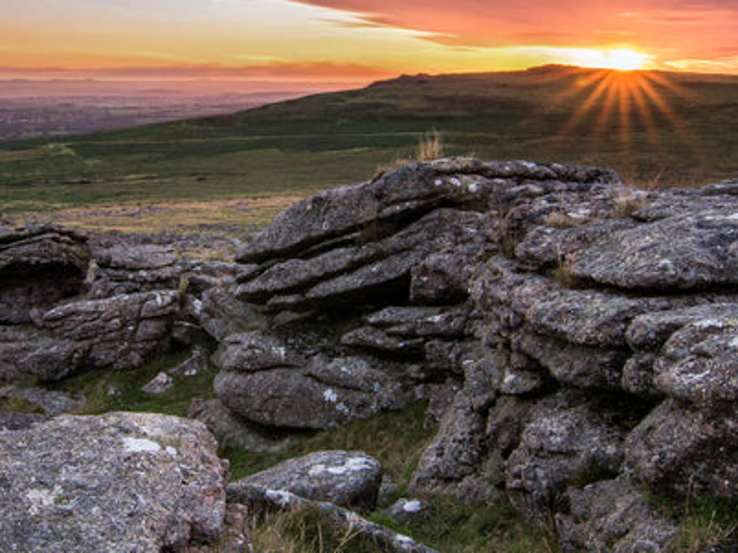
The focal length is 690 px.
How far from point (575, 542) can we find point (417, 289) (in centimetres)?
875

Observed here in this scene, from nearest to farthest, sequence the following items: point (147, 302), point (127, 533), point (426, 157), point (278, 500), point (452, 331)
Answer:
point (127, 533) → point (278, 500) → point (452, 331) → point (426, 157) → point (147, 302)

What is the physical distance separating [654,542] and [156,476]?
5.35m

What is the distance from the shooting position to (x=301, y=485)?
12053 millimetres

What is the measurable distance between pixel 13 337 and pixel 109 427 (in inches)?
762

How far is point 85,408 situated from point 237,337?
5514 millimetres

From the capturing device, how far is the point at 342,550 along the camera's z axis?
922cm

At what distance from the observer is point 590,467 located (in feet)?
33.1

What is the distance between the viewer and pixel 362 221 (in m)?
18.6

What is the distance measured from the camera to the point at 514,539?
10.3 metres

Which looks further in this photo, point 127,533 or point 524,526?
point 524,526

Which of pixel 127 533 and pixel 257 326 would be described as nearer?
pixel 127 533

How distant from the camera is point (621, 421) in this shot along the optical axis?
410 inches

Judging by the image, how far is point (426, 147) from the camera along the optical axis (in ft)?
64.7

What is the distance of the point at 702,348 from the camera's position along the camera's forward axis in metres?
8.59

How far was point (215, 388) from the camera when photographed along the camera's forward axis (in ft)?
63.1

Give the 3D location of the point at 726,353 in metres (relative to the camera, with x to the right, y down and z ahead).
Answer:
(4.02, 0.87, 8.31)

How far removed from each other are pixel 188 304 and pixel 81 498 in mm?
18100

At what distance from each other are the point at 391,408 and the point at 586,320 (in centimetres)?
709

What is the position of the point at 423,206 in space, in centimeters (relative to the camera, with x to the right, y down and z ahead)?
(136, -182, 1817)

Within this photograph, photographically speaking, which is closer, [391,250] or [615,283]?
[615,283]

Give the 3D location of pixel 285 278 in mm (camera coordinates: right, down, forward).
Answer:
(-2375, 49, 19282)

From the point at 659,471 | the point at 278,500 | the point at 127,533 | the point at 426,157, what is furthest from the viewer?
the point at 426,157
